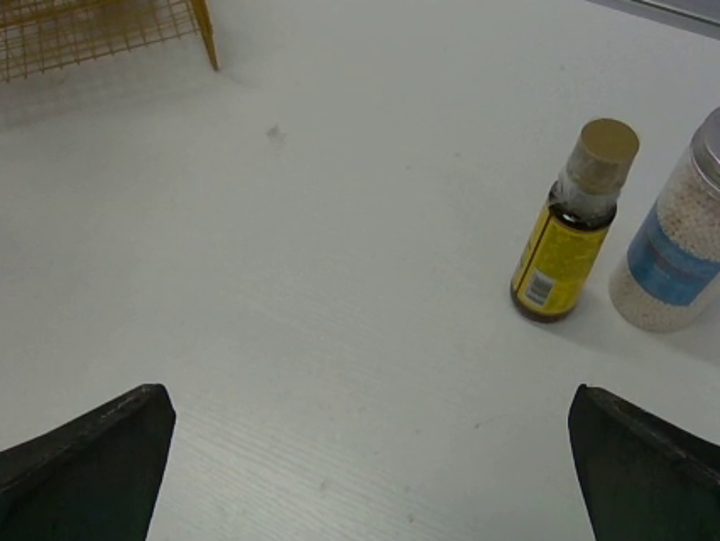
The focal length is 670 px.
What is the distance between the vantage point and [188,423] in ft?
1.313

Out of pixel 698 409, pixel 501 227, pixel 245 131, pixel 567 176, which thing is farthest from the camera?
pixel 245 131

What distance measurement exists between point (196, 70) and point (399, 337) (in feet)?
0.970

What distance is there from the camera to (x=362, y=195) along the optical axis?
0.487 metres

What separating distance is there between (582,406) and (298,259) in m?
0.336

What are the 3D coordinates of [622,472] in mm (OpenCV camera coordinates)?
(46, 35, 114)

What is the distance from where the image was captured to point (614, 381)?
1.335 feet

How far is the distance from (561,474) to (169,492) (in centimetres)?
22.7

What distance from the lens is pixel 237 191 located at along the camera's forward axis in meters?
0.492

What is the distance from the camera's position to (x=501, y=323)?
43.0cm

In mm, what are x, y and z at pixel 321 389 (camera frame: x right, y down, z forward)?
(-23, 74, 409)

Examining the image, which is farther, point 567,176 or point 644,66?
point 644,66

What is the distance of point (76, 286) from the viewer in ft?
1.487

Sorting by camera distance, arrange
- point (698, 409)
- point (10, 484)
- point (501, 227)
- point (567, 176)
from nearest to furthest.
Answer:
1. point (10, 484)
2. point (567, 176)
3. point (698, 409)
4. point (501, 227)

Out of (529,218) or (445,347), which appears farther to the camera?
(529,218)

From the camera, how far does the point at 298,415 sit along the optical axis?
0.401 meters

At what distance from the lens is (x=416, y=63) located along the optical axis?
558 mm

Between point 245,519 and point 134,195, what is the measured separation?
0.829 ft

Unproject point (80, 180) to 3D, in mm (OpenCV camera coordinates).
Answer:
(-209, -67, 502)

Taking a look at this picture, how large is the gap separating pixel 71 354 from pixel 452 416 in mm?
245

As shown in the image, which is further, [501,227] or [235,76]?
[235,76]

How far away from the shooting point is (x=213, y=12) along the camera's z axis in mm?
598

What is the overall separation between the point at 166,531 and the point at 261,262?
0.598 ft
